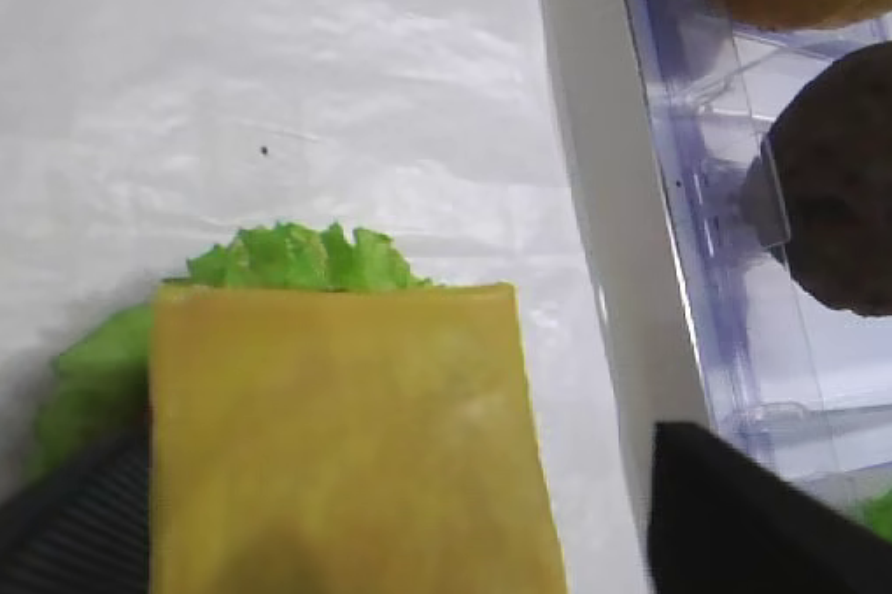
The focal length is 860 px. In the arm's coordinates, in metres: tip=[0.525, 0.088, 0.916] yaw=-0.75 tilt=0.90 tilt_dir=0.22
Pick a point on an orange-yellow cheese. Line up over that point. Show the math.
Orange-yellow cheese: pixel (344, 502)
Where the gripper would land: (286, 504)
Gap right in the image ≈ 0.011 m
Gap up in the image ≈ 0.000 m
Image right, in the arm's axes = (cos(yaw), sin(yaw)) = (cos(-0.75), sin(-0.75)) = (0.732, -0.682)
Image up, in the arm's axes = (-sin(yaw), cos(yaw)) = (0.682, 0.732)
Move = gap right × image right + gap up × image up = 0.011 × (0.732, -0.682) + 0.000 × (0.682, 0.732) = (0.008, -0.008) m
Target = tip + move = (0.525, 0.088) + (0.008, -0.008) = (0.533, 0.080) m
Distance to move = √(0.008² + (-0.008)²) = 0.011 m
Lined up before moving (within 0.02 m)? 0.011 < 0.02, so yes
